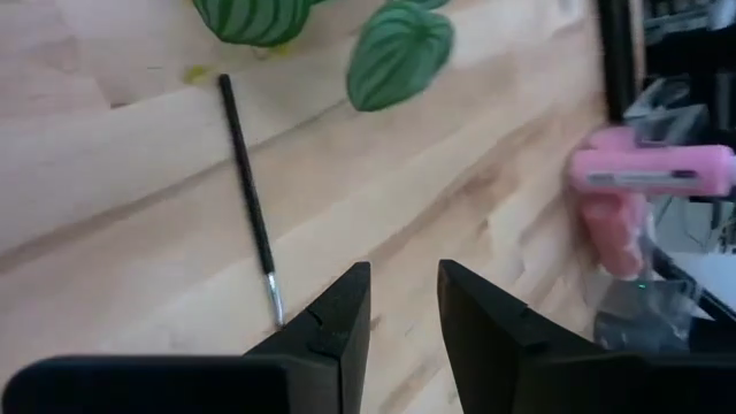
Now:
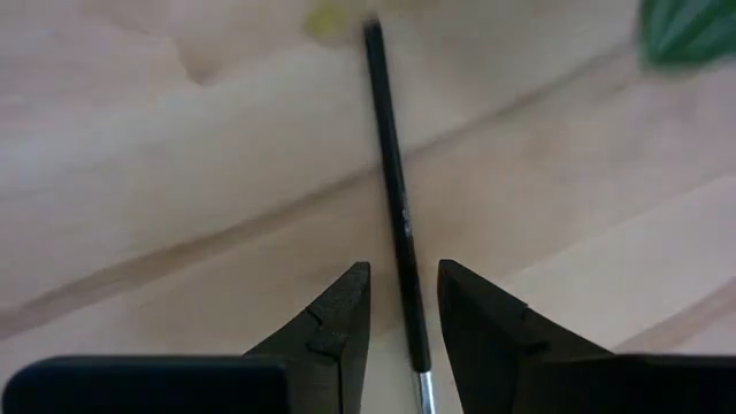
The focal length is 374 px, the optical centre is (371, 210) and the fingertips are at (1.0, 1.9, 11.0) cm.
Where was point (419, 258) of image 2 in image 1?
[264, 212]
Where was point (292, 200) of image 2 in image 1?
[182, 178]
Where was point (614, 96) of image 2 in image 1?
[355, 118]
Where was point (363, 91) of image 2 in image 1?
[221, 114]
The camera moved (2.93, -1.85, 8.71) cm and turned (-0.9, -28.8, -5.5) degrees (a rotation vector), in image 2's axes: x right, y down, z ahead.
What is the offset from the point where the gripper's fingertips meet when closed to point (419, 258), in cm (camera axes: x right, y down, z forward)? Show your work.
Same point in image 1: (264, 212)
Lens distortion: small
Corrected for the turn = (264, 212) rotated by (0.9, 28.8, 5.5) degrees = (457, 205)
Shift in y = 205 - 258 = -53 px
Pixels from centre = 205 - 210 = -5 px
Depth = (focal length * move down - pixels from centre * move ahead) / shift = (374 * (-1.85) - (-5) * 8.71) / (-53) = (-691.9 - (-43.55)) / (-53) = -648.35 / (-53) = 12.2 cm
Right of the camera = (x - centre x) * depth / focal length = (419 - 371) * 12.2 / 374 = 1.6 cm
Down from the camera = (y - centre y) * depth / focal length = (258 - 210) * 12.2 / 374 = 1.6 cm
From the fingertips = (right, down, depth) - fingertips = (1.6, 1.6, 12.2) - (1.0, 1.9, 11.0) = (0.6, -0.3, 1.2) cm
Would closing now pinch that exact spot? maybe
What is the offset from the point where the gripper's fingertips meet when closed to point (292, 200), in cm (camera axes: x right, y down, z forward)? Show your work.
Same point in image 1: (182, 178)
Lens distortion: small
Corrected for the turn = (182, 178) rotated by (0.9, 28.8, 5.5) degrees = (387, 168)
Shift in x = 387 - 292 = 95 px
Pixels from centre = 387 - 371 = 16 px
Depth = (focal length * move right - pixels from centre * move ahead) / shift = (374 * 2.93 - 16 * 8.71) / 95 = (1095.82 - 139.36) / 95 = 956.46 / 95 = 10.1 cm
Right of the camera = (x - centre x) * depth / focal length = (292 - 371) * 10.1 / 374 = -2.1 cm
Down from the camera = (y - centre y) * depth / focal length = (200 - 210) * 10.1 / 374 = -0.3 cm
From the fingertips = (right, down, depth) - fingertips = (-2.1, -0.3, 10.1) - (1.0, 1.9, 11.0) = (-3.1, -2.2, -0.9) cm
Would closing now pinch that exact spot? no
